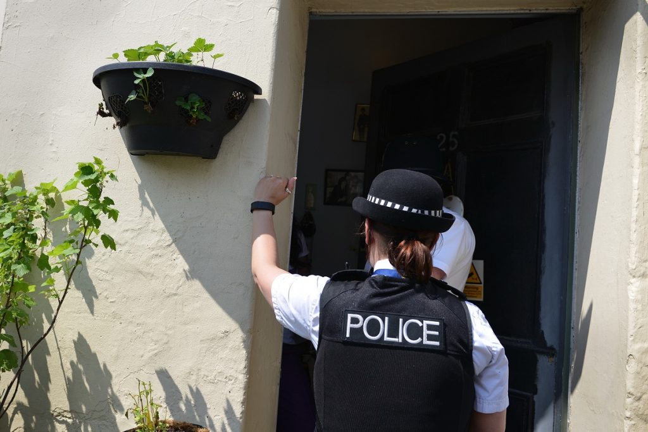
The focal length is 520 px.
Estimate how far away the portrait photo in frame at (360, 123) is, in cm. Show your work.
Edge pixels: (363, 103), (358, 142)
Physical span ~ 31.1 cm
Span in the image = sqrt((363 - 358)**2 + (142 - 103)**2) = 39 px
Depth = focal length * physical span / span in the image = 520 * 31.1 / 39 = 414.7 cm
